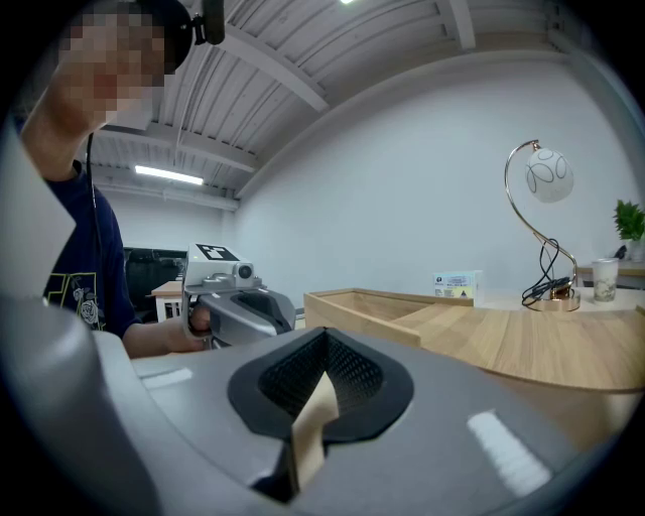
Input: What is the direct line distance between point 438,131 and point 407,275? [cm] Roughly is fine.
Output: 115cm
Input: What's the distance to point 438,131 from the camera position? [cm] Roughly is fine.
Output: 81cm
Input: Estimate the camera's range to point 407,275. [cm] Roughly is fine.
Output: 99cm
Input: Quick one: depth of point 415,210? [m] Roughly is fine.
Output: 0.96m
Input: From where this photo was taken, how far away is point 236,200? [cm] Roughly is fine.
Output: 328cm
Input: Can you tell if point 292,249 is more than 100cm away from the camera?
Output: Yep
